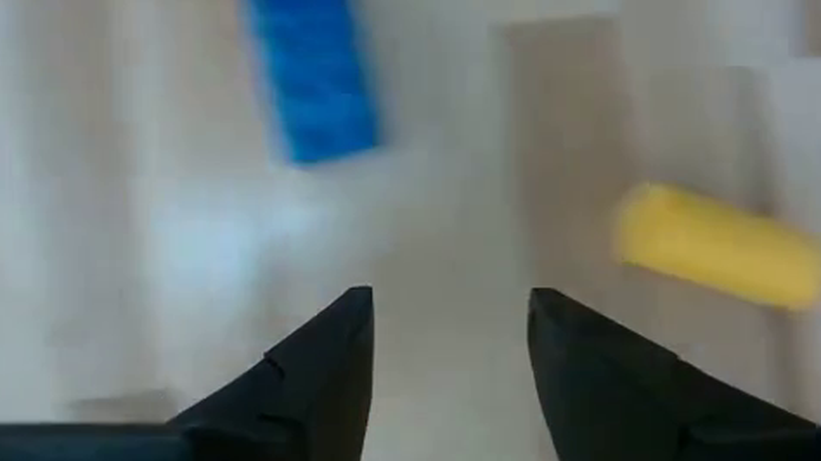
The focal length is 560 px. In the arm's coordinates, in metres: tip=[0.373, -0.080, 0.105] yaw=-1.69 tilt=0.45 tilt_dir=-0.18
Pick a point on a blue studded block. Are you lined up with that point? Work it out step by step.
Blue studded block: pixel (302, 19)
Where the gripper would land: (426, 296)
Error right in the image ≈ -0.041 m
Error up in the image ≈ 0.090 m
Image right, in the arm's axes = (cos(yaw), sin(yaw)) = (cos(-1.69), sin(-1.69)) = (-0.119, -0.993)
Image up, in the arm's axes = (-sin(yaw), cos(yaw)) = (0.993, -0.119)
Move = error right × image right + error up × image up = -0.041 × (-0.119, -0.993) + 0.090 × (0.993, -0.119) = (0.094, 0.030) m
Goal = tip + move = (0.373, -0.080) + (0.094, 0.030) = (0.467, -0.050) m
Length of the move = √(0.094² + 0.030²) = 0.099 m
Lined up (within 0.02 m)? 0.099 ≥ 0.02, so no
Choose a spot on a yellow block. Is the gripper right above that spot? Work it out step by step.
Yellow block: pixel (686, 236)
Where the gripper would land: (426, 296)
Error right in the image ≈ 0.083 m
Error up in the image ≈ 0.019 m
Image right, in the arm's axes = (cos(yaw), sin(yaw)) = (cos(-1.69), sin(-1.69)) = (-0.119, -0.993)
Image up, in the arm's axes = (-sin(yaw), cos(yaw)) = (0.993, -0.119)
Move = error right × image right + error up × image up = 0.083 × (-0.119, -0.993) + 0.019 × (0.993, -0.119) = (0.009, -0.085) m
Goal = tip + move = (0.373, -0.080) + (0.009, -0.085) = (0.382, -0.165) m
Length of the move = √(0.009² + (-0.085)²) = 0.085 m
Lined up (within 0.02 m)? 0.085 ≥ 0.02, so no
